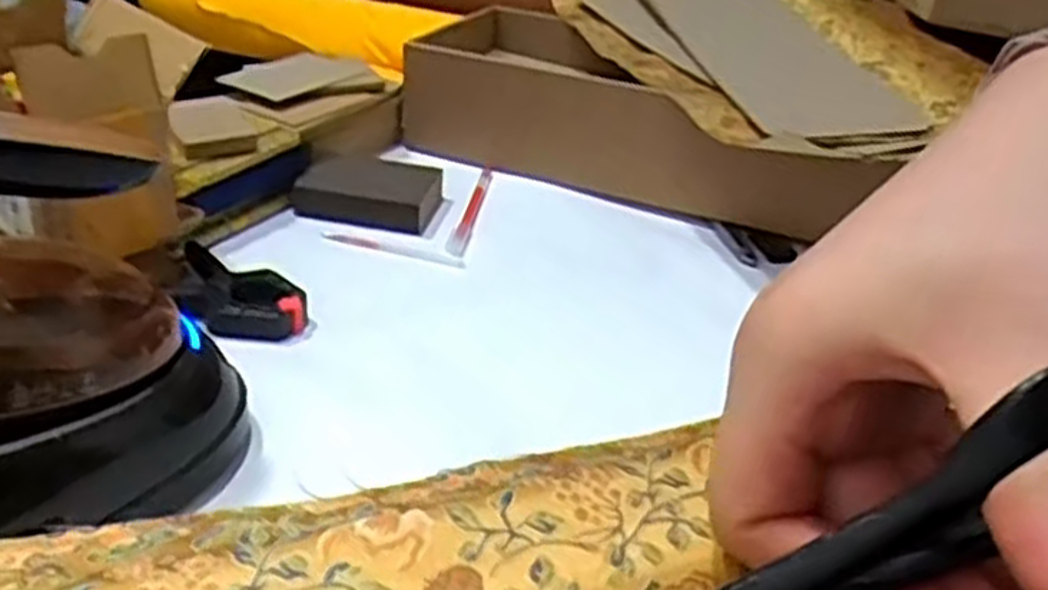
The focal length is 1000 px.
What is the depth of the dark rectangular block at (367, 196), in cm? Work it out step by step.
Edges: (296, 181), (440, 206)
Physical size: about 11.1 cm
Size in the image = sqrt((440 - 296)^2 + (206 - 181)^2) = 146 px
Distance = focal length * physical size / size in the image = 1000 * 11.1 / 146 = 76.0 cm
